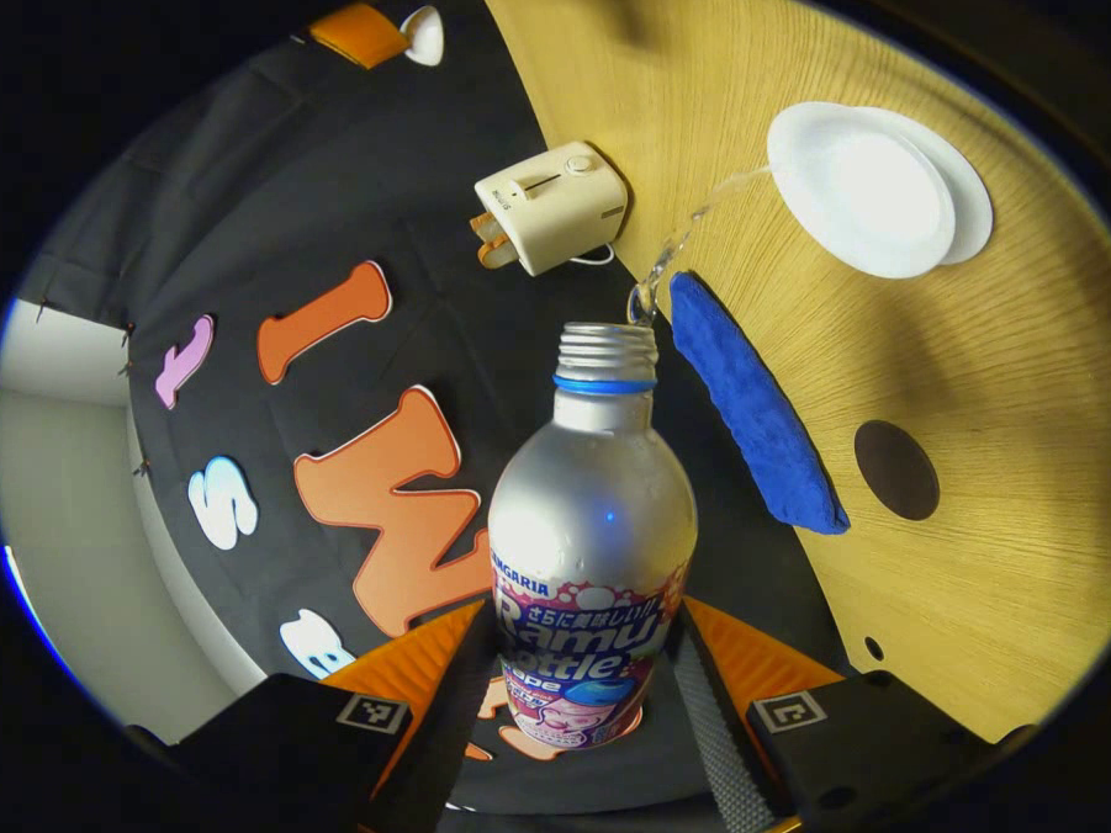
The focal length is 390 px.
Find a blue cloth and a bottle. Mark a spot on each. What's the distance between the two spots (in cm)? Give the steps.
Blue cloth: pixel (708, 338), depth ≈ 38.0 cm
Bottle: pixel (593, 498), depth ≈ 8.9 cm
Offset in the image plane ≈ 19.5 cm
Depth offset = 38.0 - 8.9 = 29.1 cm
Distance = √(offset in the image plane² + depth offset²) = √(19.5² + 29.1²) = 35.0 cm
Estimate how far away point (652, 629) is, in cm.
9.9
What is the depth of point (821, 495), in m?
0.31
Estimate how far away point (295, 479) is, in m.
0.54
